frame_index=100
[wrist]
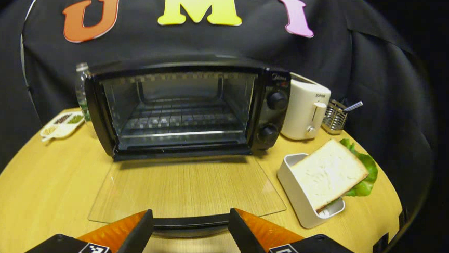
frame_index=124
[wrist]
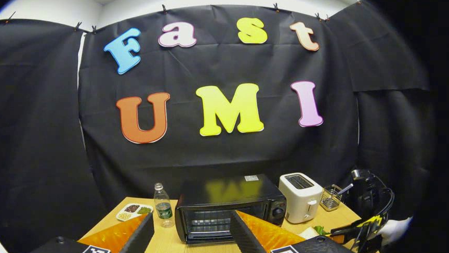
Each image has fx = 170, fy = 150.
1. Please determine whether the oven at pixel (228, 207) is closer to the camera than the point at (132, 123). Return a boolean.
True
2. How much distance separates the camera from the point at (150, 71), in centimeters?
About 73.9 cm.
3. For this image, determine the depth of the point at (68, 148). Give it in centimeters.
About 54.0 cm.
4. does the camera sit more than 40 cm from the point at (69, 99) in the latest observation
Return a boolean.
True
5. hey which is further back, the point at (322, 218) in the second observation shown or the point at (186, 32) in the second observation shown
The point at (186, 32) in the second observation shown.
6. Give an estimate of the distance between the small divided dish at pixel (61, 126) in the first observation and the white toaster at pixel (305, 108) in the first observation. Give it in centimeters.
About 63.3 cm.
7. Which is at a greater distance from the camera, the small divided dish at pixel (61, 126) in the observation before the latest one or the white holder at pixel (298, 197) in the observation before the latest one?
The small divided dish.
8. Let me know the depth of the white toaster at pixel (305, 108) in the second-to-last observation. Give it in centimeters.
About 32.9 cm.
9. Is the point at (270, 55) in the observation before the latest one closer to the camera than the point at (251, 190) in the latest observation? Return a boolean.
False
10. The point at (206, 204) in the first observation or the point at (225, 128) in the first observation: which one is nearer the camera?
The point at (206, 204) in the first observation.
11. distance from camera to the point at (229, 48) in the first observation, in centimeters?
About 57.0 cm.
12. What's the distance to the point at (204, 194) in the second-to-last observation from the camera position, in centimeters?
About 22.3 cm.
